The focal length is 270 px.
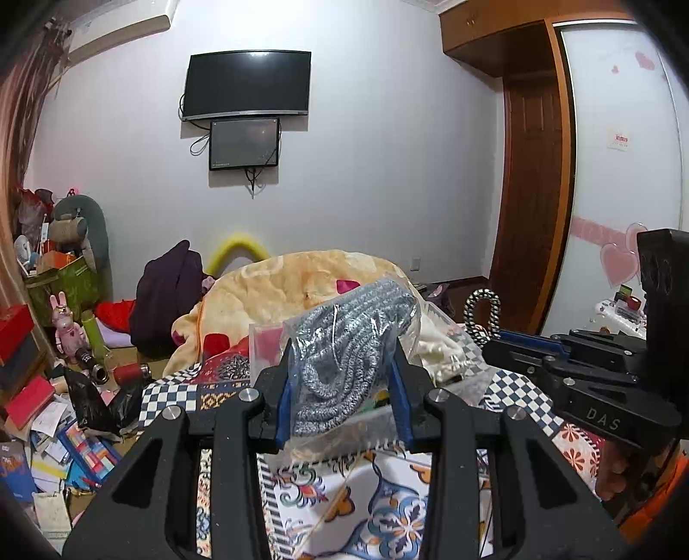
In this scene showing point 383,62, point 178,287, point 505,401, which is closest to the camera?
point 505,401

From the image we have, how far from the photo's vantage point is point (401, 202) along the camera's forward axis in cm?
178.5

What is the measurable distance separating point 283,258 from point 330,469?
0.77 meters

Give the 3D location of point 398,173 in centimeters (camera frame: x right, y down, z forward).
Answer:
(36.3, -72.1, 169.6)

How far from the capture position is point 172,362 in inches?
20.05

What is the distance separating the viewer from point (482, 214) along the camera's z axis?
2.10 m

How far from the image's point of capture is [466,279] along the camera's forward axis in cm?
230.8

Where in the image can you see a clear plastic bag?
[351, 358]

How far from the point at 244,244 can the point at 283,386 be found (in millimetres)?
1547

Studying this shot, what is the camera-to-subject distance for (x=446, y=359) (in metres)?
0.26

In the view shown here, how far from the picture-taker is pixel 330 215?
1.65 meters

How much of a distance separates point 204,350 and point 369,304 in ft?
2.00

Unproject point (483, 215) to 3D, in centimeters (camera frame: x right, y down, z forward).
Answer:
(124.1, -56.5, 210.7)

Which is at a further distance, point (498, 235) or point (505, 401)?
point (498, 235)

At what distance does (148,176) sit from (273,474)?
1641 millimetres

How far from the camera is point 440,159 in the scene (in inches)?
69.39

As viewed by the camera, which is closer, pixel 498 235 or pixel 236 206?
pixel 236 206

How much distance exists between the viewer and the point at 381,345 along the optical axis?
0.11m
